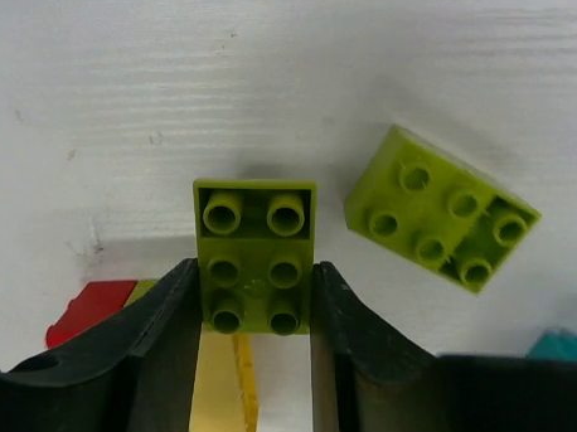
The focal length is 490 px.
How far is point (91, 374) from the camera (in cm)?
6.6
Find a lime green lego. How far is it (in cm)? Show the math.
Pixel: (421, 203)
Endpoints: (364, 172), (508, 254)
Size in pixels = √((508 - 364)² + (254 - 172)²) = 166 px
True size ≈ 4.8 cm
Depth = focal length × true size / size in pixels = 490 × 4.8 / 166 = 14.2 cm
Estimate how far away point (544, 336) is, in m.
0.177
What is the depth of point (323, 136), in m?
0.157
